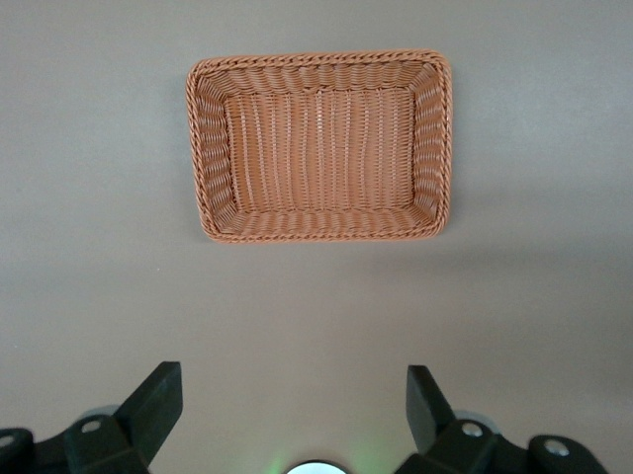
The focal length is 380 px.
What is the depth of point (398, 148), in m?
0.562
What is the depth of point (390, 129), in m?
0.556
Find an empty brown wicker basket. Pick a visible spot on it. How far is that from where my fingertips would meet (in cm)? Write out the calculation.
Where the fingertips would meet: pixel (295, 386), depth ~ 16.4 cm
Empty brown wicker basket: pixel (203, 148), depth ~ 52.0 cm
Ahead = object depth - fingertip depth = 52.0 - 16.4 = 35.6 cm
Right of the fingertips ~ -14.8 cm
Down from the fingertips ~ -18.9 cm
Distance = sqrt(ahead**2 + right**2 + down**2) = sqrt(35.6**2 + (-14.8)**2 + (-18.9)**2) = 42.9 cm
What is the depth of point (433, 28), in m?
0.531
